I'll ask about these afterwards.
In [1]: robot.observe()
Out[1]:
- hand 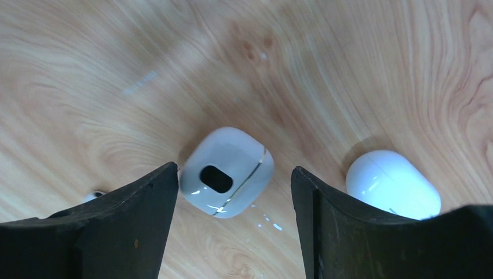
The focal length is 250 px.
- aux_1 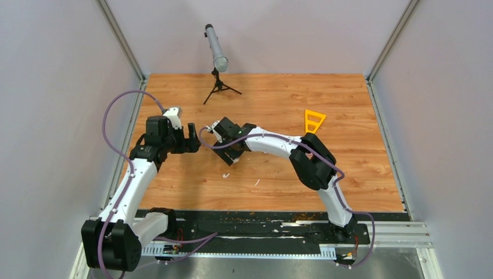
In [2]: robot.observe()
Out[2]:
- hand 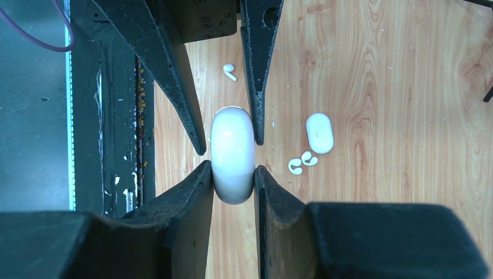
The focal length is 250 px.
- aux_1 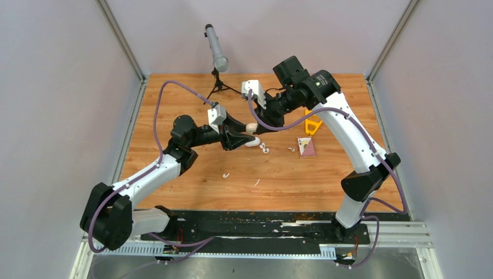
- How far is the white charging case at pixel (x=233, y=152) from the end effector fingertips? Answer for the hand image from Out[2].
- My estimate: 0.030 m.
